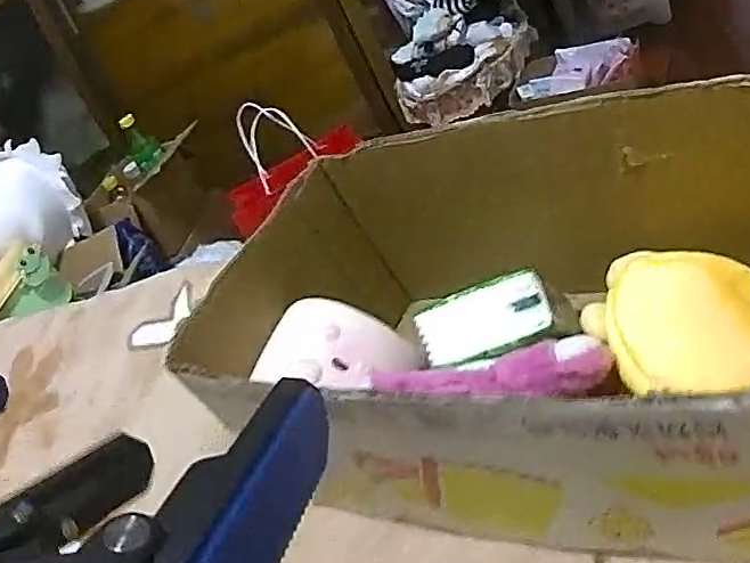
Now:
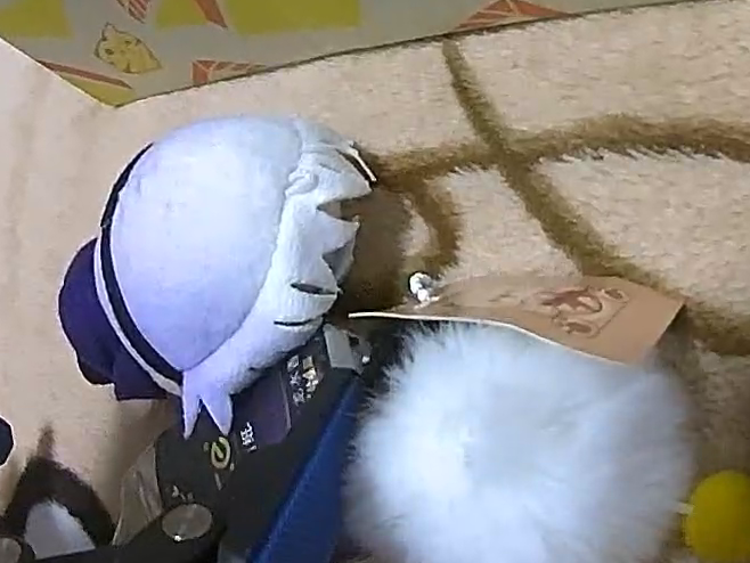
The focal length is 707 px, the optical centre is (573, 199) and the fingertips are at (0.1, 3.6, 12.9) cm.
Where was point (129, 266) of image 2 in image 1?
out of view
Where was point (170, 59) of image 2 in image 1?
[383, 504]
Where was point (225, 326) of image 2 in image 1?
out of view
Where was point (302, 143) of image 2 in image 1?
out of view
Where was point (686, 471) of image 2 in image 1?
out of view
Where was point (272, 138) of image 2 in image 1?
out of view
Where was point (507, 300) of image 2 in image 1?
out of view
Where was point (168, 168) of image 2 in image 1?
out of view
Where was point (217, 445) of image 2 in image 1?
out of view
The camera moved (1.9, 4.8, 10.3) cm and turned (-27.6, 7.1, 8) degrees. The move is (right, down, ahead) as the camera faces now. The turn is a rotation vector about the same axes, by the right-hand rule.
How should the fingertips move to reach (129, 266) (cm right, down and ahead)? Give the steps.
Match in image 1: out of view, so can't triangulate
Estimated depth ≈ 12.5 cm
Right of the camera ≈ -9.2 cm
Down from the camera ≈ 1.4 cm
Offset = (right, down, depth) − fingertips = (-9.2, 1.4, 12.5) − (0.1, 3.6, 12.9) = (-9.3, -2.2, -0.4) cm
Between the fingers? no
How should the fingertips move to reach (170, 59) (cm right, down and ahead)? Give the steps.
Match in image 1: (383, 504)
Lens distortion: too large to triangulate
Estimated depth ≈ 19.1 cm
Right of the camera ≈ -12.5 cm
Down from the camera ≈ -4.3 cm
Offset = (right, down, depth) − fingertips = (-12.5, -4.3, 19.1) − (0.1, 3.6, 12.9) = (-12.6, -7.9, 6.2) cm
Between the fingers? no
